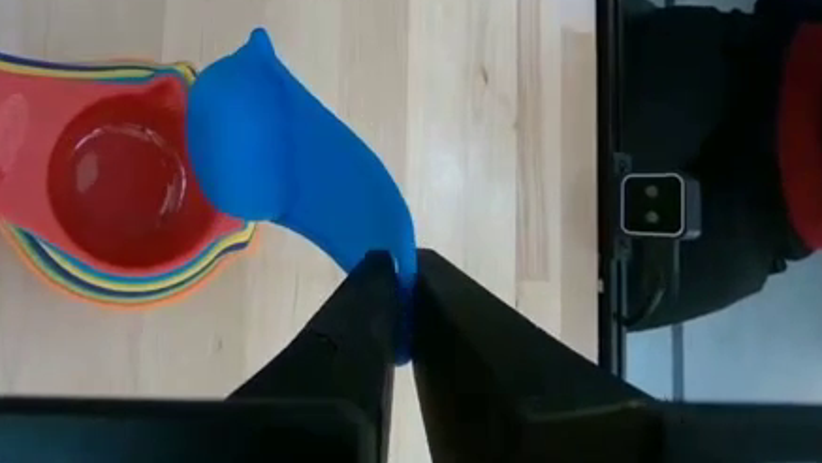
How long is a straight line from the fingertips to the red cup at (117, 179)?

It's 13.1 centimeters.

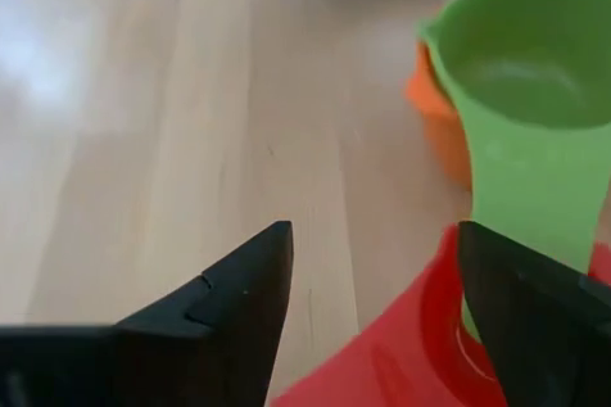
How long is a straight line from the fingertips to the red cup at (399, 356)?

It's 4.1 centimeters.

